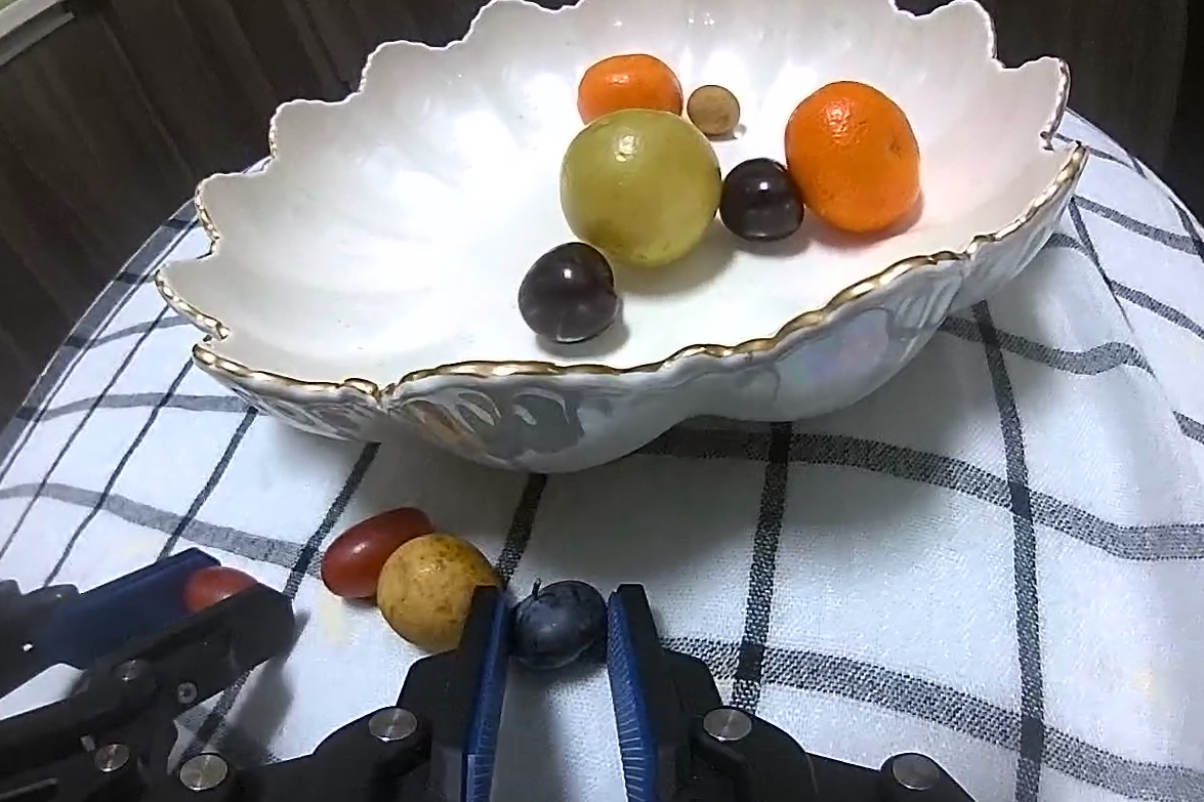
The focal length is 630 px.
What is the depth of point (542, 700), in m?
0.123
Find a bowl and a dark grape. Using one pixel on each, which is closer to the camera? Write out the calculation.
Bowl: at (356, 285), depth ≈ 21.6 cm
Dark grape: at (567, 294), depth ≈ 16.3 cm
Comparison: 16.3 < 21.6
Closer to the camera: dark grape
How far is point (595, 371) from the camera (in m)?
0.087
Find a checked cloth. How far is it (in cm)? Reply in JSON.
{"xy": [1073, 567], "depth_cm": 9.9}
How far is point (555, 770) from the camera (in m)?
0.112
